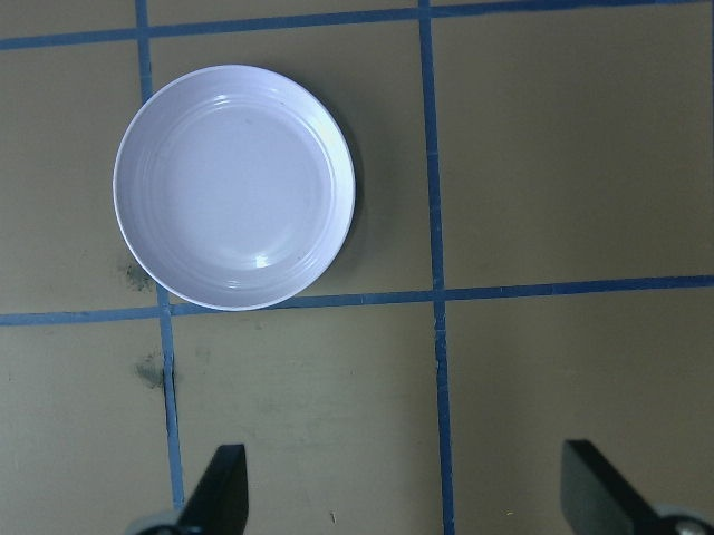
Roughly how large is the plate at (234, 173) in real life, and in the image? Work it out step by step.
Physical size: about 19.8 cm
Edges: (233, 65), (233, 309)
Apparent size = 309 - 65 = 244 px
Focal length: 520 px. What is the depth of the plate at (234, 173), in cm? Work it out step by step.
Distance from the camera = focal length * physical size / apparent size = 520 * 19.8 / 244 = 42.2 cm
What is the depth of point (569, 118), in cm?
43.3
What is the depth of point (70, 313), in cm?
45.6
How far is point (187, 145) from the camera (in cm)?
43.8
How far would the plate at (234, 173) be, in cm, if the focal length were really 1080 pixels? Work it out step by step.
Distance from the camera = focal length * physical size / apparent size = 1080 * 19.8 / 244 = 87.6 cm
